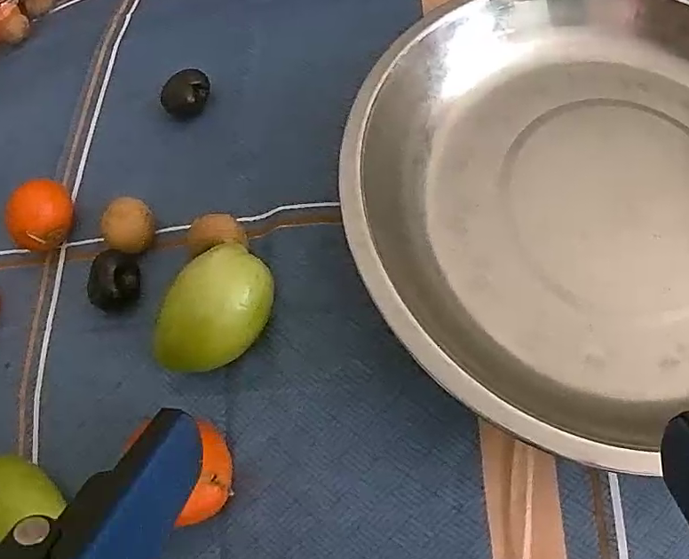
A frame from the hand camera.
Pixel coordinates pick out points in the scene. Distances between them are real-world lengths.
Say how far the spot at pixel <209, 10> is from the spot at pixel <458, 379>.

27.0cm

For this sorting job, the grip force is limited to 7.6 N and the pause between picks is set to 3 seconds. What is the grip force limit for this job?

7.6 N

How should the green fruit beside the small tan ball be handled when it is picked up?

Grasp it gently around its sides.

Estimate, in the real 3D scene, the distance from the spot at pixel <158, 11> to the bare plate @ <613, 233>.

30.2cm

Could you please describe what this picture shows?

An open gripper is positioned above a blue cloth with striped lines, on which lie an empty metal bowl and scattered green, orange, tan and black fruit-like items.

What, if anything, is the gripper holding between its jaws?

Nothing; the jaws appear empty.

